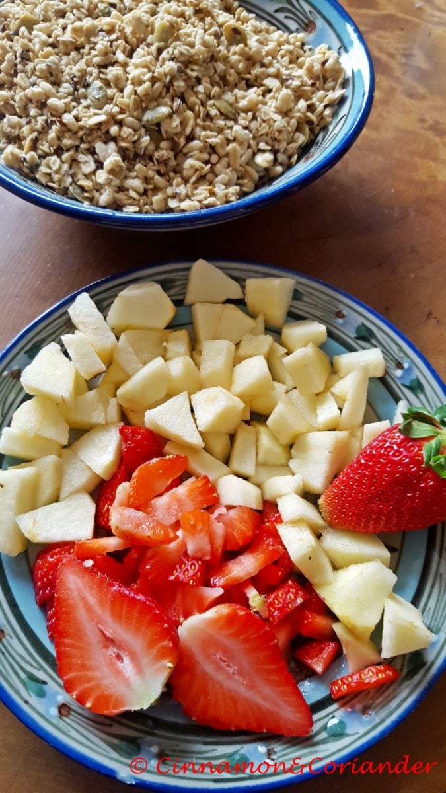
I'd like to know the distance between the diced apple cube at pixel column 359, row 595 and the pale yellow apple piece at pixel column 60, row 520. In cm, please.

10.1cm

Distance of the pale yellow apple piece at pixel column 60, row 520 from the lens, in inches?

13.3in

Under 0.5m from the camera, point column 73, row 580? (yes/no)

yes

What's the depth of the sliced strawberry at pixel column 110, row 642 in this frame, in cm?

31.8cm

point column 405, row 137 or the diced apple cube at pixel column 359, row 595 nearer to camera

the diced apple cube at pixel column 359, row 595

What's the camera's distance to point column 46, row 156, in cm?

36.0cm

